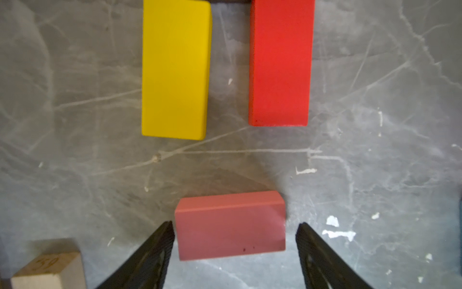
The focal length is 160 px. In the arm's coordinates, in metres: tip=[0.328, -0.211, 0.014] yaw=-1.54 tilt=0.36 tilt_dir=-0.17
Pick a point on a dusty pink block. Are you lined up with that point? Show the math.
Dusty pink block: at (229, 225)
Going straight down, the gripper lands at: (232, 231)
Error right in the image ≈ -0.002 m
Error up in the image ≈ 0.008 m
Image right, in the arm's axes = (cos(yaw), sin(yaw)) = (cos(-1.54), sin(-1.54)) = (0.031, -1.000)
Image up, in the arm's axes = (-sin(yaw), cos(yaw)) = (1.000, 0.031)
Move = error right × image right + error up × image up = -0.002 × (0.031, -1.000) + 0.008 × (1.000, 0.031) = (0.008, 0.002) m
Target = tip + move = (0.328, -0.211) + (0.008, 0.002) = (0.336, -0.209) m
Distance to move = √(0.008² + 0.002²) = 0.008 m
Lined up (within 0.02 m)? 0.008 < 0.02, so yes
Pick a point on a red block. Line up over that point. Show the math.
Red block: at (280, 63)
Going straight down, the gripper lands at: (232, 231)
Error right in the image ≈ 0.024 m
Error up in the image ≈ 0.087 m
Image right, in the arm's axes = (cos(yaw), sin(yaw)) = (cos(-1.54), sin(-1.54)) = (0.031, -1.000)
Image up, in the arm's axes = (-sin(yaw), cos(yaw)) = (1.000, 0.031)
Move = error right × image right + error up × image up = 0.024 × (0.031, -1.000) + 0.087 × (1.000, 0.031) = (0.088, -0.021) m
Target = tip + move = (0.328, -0.211) + (0.088, -0.021) = (0.416, -0.232) m
Distance to move = √(0.088² + (-0.021)²) = 0.090 m
Lined up already (within 0.02 m)? 0.090 ≥ 0.02, so no
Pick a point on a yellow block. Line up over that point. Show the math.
Yellow block: at (175, 69)
Going straight down, the gripper lands at: (232, 231)
Error right in the image ≈ -0.027 m
Error up in the image ≈ 0.084 m
Image right, in the arm's axes = (cos(yaw), sin(yaw)) = (cos(-1.54), sin(-1.54)) = (0.031, -1.000)
Image up, in the arm's axes = (-sin(yaw), cos(yaw)) = (1.000, 0.031)
Move = error right × image right + error up × image up = -0.027 × (0.031, -1.000) + 0.084 × (1.000, 0.031) = (0.083, 0.030) m
Target = tip + move = (0.328, -0.211) + (0.083, 0.030) = (0.411, -0.181) m
Distance to move = √(0.083² + 0.030²) = 0.088 m
Lined up already (within 0.02 m)? 0.088 ≥ 0.02, so no
